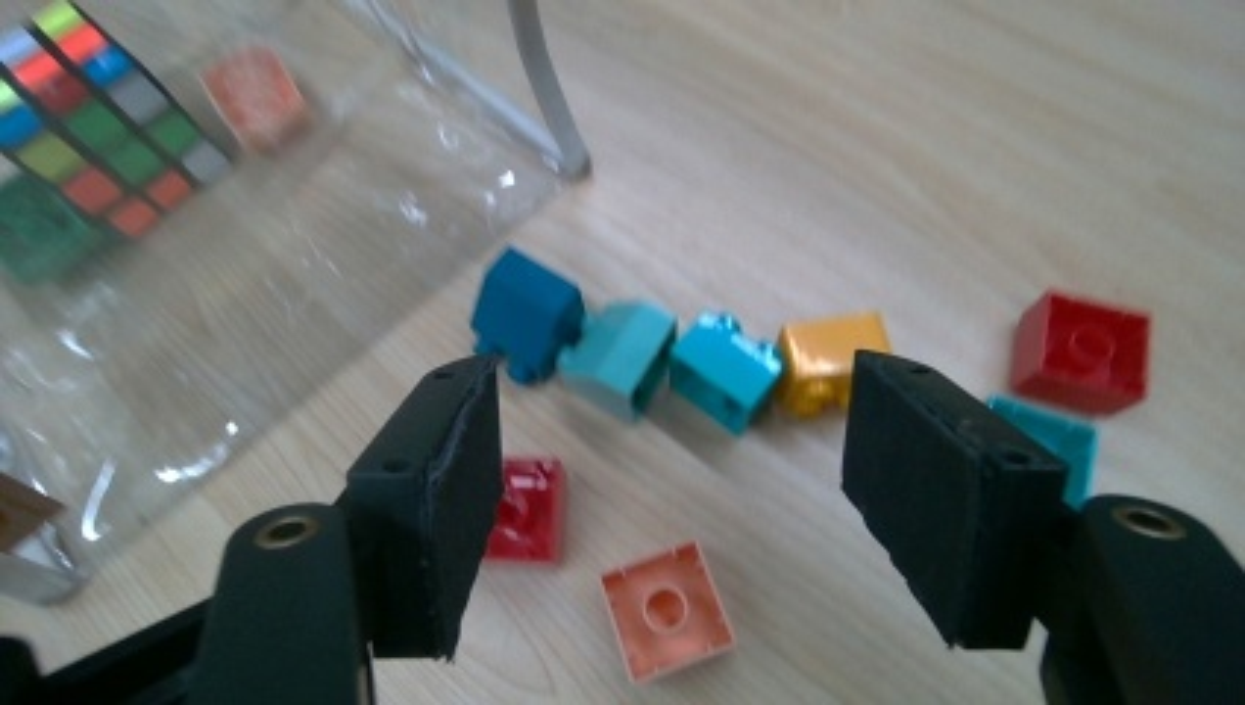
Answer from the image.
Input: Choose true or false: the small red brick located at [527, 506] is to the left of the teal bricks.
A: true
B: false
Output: A: true
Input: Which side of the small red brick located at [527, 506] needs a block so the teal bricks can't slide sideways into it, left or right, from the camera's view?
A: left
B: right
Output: B: right
